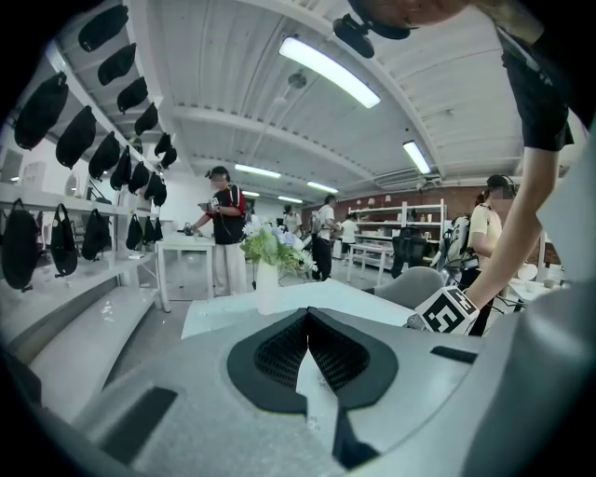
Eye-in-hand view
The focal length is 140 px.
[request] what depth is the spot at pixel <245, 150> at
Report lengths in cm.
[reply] 304.3 cm
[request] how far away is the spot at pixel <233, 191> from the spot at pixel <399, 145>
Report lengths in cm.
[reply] 314.0 cm
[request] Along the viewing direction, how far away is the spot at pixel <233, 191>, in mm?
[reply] 1471 mm
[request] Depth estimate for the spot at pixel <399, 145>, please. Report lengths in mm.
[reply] 2182 mm
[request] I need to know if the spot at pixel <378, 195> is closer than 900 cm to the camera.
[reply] yes
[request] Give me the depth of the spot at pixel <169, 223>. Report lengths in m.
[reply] 3.638 m
